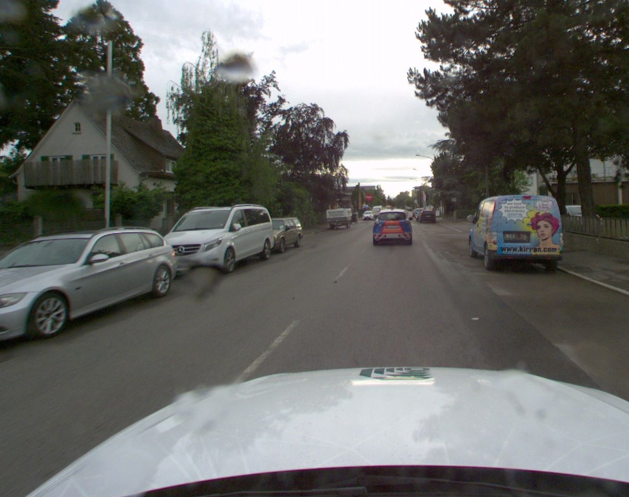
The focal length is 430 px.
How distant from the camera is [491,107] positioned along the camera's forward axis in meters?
11.6

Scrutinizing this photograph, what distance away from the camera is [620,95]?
12146 mm

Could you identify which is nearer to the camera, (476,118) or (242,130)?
(476,118)

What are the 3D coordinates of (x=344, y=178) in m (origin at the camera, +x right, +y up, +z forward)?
(3.44, 7.50, 46.27)

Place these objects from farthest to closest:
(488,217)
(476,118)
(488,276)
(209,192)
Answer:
(209,192), (476,118), (488,217), (488,276)

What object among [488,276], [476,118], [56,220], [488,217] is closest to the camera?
[488,276]

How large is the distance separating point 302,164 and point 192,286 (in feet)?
134

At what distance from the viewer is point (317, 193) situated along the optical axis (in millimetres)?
46505

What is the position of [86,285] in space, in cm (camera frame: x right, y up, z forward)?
(-337, -51, 737)

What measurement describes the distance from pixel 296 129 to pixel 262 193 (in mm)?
24530

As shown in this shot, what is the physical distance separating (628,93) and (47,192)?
35128 mm

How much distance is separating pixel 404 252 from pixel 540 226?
537 cm

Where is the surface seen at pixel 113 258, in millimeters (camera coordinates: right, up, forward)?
(-3285, -119, 8035)

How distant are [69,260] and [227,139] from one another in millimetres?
16212

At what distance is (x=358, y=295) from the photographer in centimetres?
752

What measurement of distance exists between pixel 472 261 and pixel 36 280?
925 centimetres

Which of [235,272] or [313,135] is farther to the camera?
[313,135]

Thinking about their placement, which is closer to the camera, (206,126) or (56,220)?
(206,126)

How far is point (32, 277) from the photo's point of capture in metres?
6.70

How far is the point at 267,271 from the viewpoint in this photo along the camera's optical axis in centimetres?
1199

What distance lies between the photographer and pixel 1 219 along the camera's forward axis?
93.5 ft

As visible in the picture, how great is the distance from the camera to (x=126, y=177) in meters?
31.9

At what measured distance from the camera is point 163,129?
42884 mm
